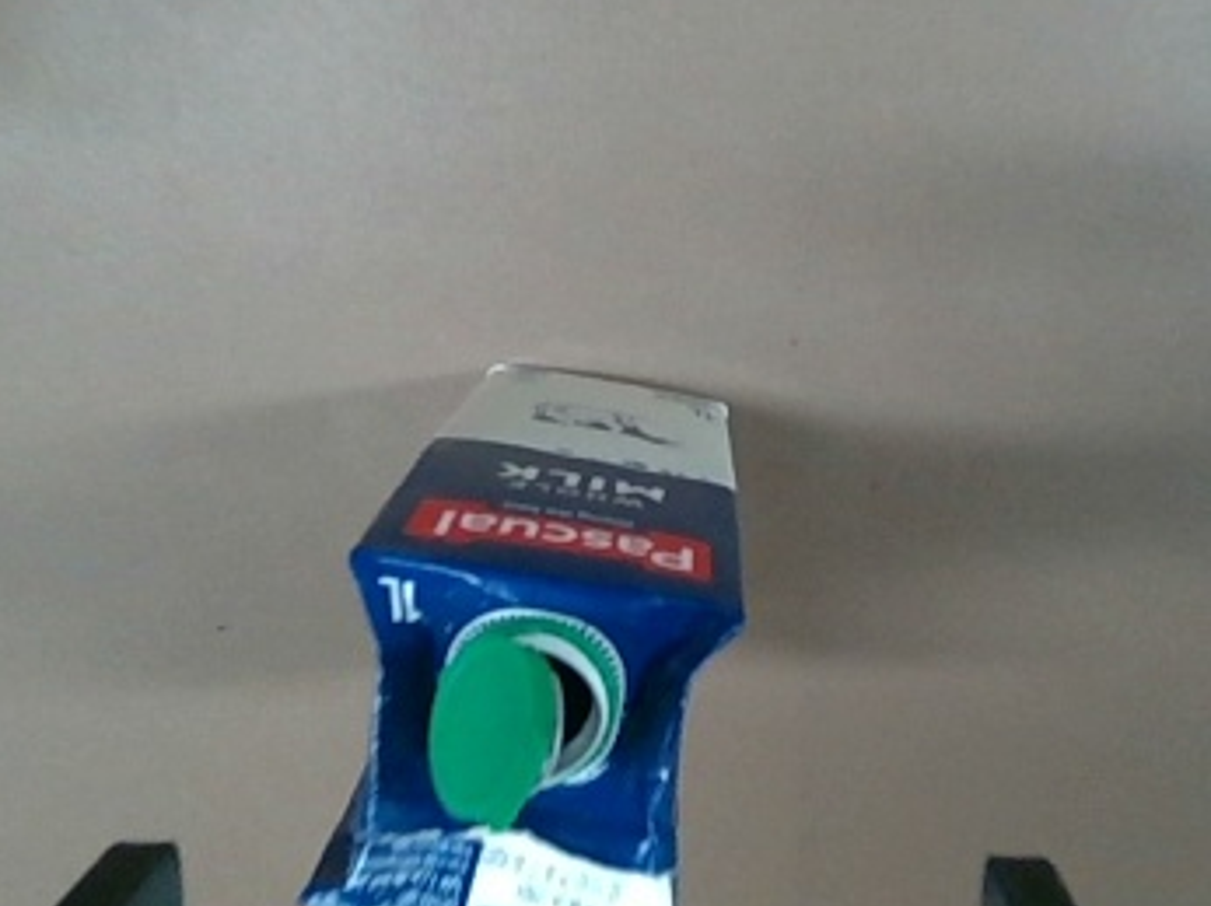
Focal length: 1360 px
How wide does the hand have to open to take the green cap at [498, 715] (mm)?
Something like 22 mm.
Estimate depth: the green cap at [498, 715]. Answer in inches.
Roughly 8.9 in from the viewpoint.
